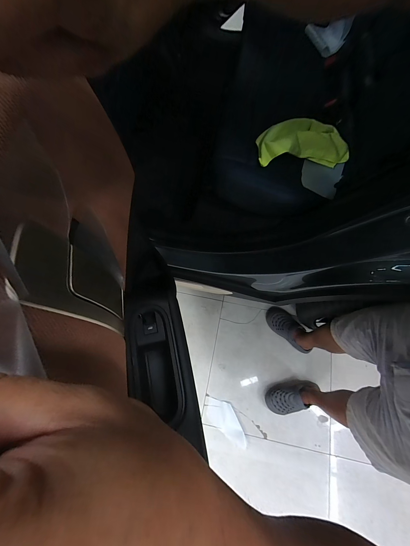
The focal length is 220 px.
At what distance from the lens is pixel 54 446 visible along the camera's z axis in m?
0.058

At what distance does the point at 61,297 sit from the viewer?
0.469 feet

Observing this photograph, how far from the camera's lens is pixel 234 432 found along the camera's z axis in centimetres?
101.8

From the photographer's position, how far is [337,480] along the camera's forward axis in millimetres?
981

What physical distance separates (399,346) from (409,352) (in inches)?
1.03

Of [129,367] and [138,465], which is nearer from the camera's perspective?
[138,465]

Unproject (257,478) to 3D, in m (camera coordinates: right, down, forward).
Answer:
(0.227, 0.892, 0.953)

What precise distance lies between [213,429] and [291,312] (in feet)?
2.268

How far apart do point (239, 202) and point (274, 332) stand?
0.717 metres

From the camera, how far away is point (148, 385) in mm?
334

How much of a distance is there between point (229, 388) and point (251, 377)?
123 millimetres

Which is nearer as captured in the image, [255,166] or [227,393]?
[255,166]

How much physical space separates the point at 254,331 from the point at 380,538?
3.121 feet

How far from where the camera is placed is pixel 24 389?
71 millimetres

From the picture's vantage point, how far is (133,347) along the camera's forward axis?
12.71 inches

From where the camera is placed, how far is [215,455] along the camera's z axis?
0.982 metres

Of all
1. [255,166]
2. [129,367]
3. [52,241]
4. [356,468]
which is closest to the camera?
[52,241]

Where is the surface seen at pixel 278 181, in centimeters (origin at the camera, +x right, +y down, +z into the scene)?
(23.6, -29.2, 70.2)

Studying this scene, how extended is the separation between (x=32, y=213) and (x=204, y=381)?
1103 millimetres

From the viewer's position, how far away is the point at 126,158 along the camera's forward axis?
0.978 feet

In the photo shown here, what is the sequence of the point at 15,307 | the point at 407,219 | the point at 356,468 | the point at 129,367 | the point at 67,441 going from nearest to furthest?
the point at 67,441 → the point at 15,307 → the point at 129,367 → the point at 407,219 → the point at 356,468

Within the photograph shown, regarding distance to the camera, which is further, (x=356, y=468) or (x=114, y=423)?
(x=356, y=468)

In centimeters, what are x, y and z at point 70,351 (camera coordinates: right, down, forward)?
(-8.4, 4.9, 13.7)
